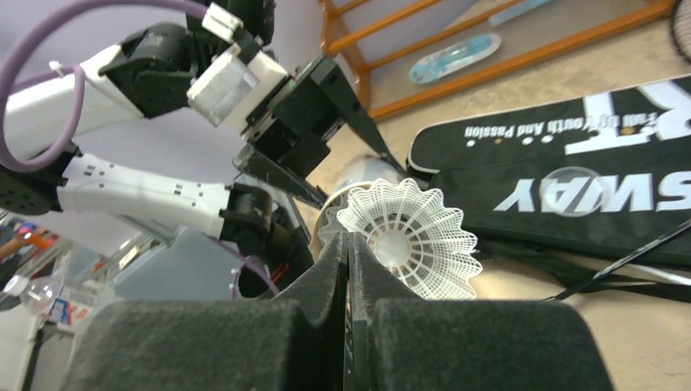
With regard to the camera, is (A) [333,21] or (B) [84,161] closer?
(B) [84,161]

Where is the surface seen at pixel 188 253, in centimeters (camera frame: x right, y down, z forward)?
(-35.1, 11.2, 75.5)

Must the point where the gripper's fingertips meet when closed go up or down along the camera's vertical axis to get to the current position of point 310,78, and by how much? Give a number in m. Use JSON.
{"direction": "up", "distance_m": 0.108}

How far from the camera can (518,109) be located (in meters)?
0.518

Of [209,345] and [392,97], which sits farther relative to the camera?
[392,97]

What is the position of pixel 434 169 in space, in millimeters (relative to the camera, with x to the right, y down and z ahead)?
(121, -48, 522)

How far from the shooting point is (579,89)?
50.3 centimetres

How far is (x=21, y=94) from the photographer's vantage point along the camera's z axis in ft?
1.097

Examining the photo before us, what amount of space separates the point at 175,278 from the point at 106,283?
0.274 m

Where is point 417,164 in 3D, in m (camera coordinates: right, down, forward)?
(0.099, -0.056, 0.539)

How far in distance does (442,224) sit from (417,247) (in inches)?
0.66

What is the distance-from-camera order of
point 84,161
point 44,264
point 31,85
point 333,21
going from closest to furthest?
point 31,85 < point 84,161 < point 333,21 < point 44,264

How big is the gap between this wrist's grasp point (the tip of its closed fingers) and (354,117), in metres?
0.163

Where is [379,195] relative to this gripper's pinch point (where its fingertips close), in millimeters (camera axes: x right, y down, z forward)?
(15, -18, 23)

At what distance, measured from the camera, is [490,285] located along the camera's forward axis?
0.415 meters

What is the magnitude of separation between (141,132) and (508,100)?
66.6cm

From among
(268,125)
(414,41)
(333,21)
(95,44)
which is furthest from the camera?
(414,41)

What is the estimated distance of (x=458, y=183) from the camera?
0.478 metres

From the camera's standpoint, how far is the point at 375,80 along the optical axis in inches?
29.40

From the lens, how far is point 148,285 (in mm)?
765

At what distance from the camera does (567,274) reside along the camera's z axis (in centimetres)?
36.6

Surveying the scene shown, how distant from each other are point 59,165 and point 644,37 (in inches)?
31.36

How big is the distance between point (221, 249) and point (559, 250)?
0.585m

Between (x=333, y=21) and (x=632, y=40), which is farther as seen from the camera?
(x=333, y=21)

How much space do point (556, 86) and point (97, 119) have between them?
595 mm

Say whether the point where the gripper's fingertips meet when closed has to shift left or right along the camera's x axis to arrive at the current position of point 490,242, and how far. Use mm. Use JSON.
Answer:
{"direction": "right", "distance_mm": 166}

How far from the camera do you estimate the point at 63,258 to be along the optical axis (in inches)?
45.81
